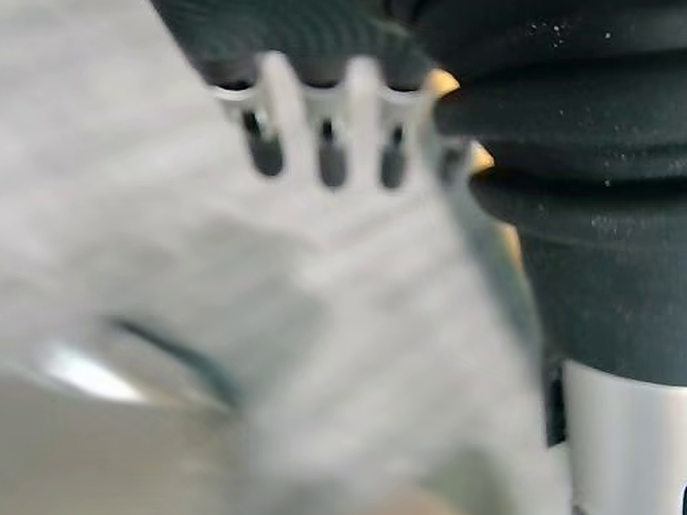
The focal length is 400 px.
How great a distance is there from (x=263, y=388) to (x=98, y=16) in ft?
1.68

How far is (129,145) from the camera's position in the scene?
20.00 inches

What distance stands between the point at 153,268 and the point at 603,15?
51.9cm

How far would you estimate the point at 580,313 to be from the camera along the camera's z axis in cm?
7.9

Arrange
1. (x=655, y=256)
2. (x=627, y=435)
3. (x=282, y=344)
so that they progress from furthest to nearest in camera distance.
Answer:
(x=282, y=344), (x=627, y=435), (x=655, y=256)

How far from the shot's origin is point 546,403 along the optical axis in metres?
0.10

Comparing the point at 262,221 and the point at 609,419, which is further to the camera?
the point at 262,221

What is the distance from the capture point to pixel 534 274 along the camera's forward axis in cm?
8.6

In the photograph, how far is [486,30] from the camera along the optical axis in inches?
2.46

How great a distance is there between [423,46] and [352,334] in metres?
0.51

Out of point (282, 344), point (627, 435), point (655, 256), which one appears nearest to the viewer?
point (655, 256)

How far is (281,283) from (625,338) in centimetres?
48.9

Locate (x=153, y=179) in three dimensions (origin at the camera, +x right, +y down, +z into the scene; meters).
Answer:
(-0.235, -0.097, 0.511)

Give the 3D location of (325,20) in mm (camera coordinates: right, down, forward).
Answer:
(-4, -53, 93)

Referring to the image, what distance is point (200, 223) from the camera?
52.1 centimetres

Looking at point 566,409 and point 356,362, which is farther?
point 356,362

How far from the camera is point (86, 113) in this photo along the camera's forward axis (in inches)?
19.62

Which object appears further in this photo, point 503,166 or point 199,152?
point 199,152

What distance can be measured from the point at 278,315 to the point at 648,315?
491 millimetres

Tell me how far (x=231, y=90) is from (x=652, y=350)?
127 millimetres

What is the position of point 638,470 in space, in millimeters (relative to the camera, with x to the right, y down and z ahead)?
(63, 46, 87)

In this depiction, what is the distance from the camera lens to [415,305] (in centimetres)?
60.5

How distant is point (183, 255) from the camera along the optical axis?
0.51 meters
